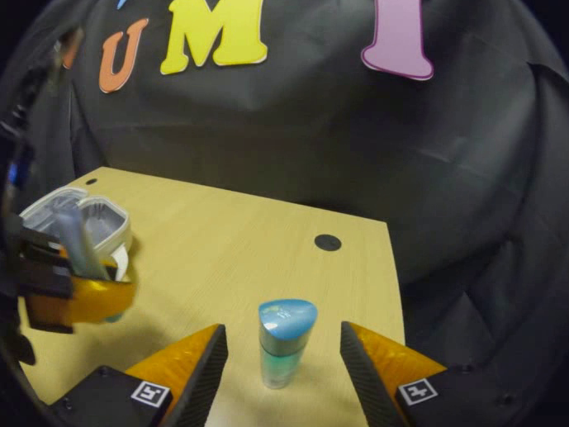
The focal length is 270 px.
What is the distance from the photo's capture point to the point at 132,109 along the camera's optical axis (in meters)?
0.71

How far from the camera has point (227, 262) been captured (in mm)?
468

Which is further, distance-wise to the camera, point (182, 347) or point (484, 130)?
point (484, 130)

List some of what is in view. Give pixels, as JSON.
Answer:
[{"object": "upright bottle", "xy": [281, 343]}]

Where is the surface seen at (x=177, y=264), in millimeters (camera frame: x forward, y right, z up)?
(447, -191, -100)

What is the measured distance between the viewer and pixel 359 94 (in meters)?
0.55

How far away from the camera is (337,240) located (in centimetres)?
56.2

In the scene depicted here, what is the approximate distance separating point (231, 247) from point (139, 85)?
0.66 metres

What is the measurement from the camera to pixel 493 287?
620 millimetres

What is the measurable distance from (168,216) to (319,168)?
1.255 ft

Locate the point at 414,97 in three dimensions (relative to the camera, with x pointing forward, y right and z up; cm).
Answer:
(51.9, 29.4, 30.6)

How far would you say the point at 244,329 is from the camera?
34.0 centimetres

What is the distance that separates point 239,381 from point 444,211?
2.103 ft

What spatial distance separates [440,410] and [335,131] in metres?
0.63

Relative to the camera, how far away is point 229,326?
1.118ft

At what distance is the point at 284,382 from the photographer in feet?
0.79

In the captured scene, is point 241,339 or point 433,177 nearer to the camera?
point 241,339

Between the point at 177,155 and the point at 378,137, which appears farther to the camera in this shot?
the point at 177,155
